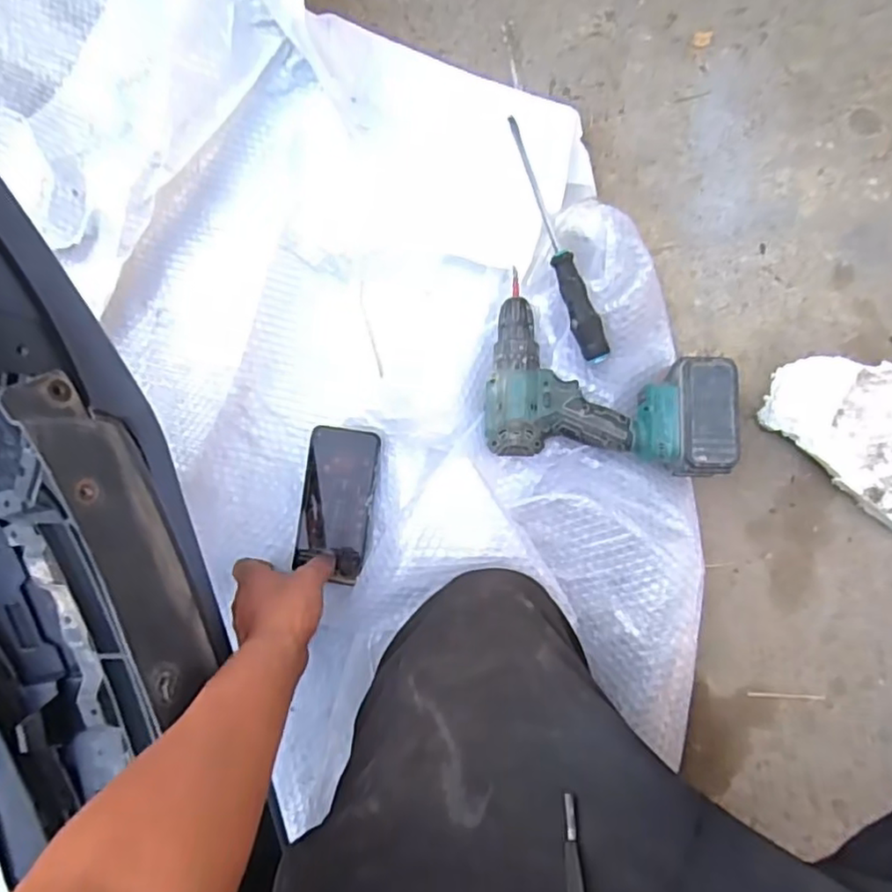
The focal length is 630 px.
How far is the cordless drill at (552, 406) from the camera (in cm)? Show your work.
Edge pixels: (485, 385), (737, 385)
Actual size across the line of sight: about 25.5 cm
Size in pixels = 737 - 485 = 252 px
Distance = focal length * actual size / size in pixels = 630 * 25.5 / 252 = 63.8 cm
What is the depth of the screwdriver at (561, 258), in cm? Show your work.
Edge pixels: (508, 121), (608, 355)
Actual size across the line of sight: about 26.1 cm
Size in pixels = sqrt((608 - 508)^2 + (355 - 121)^2) = 254 px
Distance = focal length * actual size / size in pixels = 630 * 26.1 / 254 = 64.7 cm
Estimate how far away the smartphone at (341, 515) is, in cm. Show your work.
Edge pixels: (352, 429), (331, 581)
Actual size across the line of sight: about 16.4 cm
Size in pixels = sqrt((352 - 331)^2 + (581 - 429)^2) = 153 px
Distance = focal length * actual size / size in pixels = 630 * 16.4 / 153 = 67.5 cm
